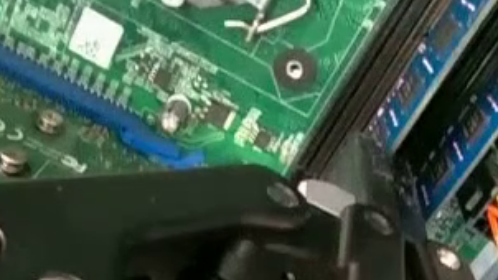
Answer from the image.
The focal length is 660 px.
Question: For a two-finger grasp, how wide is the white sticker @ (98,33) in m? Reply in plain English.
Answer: Side to side, the width of the white sticker @ (98,33) is about 0.012 metres.

